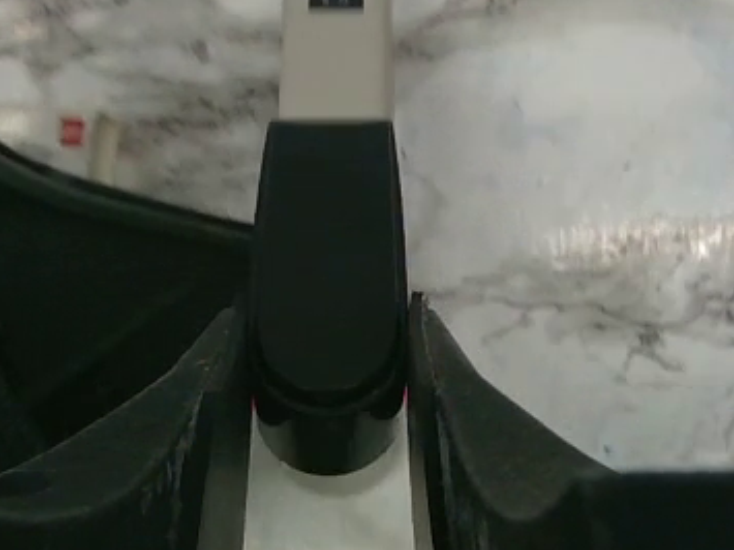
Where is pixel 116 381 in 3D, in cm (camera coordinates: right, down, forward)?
(-5.2, 2.2, 16.9)

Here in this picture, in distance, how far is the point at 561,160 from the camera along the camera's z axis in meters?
0.233

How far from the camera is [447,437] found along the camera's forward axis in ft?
0.316

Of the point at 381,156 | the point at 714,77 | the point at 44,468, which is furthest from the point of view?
the point at 714,77

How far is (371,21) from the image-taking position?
0.191 metres

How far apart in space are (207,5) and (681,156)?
151 mm

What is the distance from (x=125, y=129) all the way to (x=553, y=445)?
0.658 ft

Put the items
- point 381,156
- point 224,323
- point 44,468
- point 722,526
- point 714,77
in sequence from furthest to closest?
point 714,77, point 381,156, point 224,323, point 44,468, point 722,526

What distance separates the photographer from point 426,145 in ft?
0.783

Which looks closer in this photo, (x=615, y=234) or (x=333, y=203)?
(x=333, y=203)

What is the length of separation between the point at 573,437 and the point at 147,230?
5.11 inches

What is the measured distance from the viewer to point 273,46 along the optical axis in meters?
0.248

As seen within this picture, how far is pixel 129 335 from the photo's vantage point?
16.9 centimetres

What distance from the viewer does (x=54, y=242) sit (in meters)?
0.160

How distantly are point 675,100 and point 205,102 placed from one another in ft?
0.459

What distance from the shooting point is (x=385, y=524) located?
23.3 cm

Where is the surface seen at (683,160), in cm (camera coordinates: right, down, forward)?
(9.0, -3.3, 22.9)

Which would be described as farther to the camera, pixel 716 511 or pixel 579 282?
pixel 579 282

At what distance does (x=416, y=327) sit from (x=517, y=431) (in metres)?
0.047

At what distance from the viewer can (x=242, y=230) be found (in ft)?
0.599

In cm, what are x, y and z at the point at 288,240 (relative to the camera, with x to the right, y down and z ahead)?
(-1.4, -0.6, 14.8)

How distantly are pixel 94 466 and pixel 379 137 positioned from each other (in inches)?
3.90
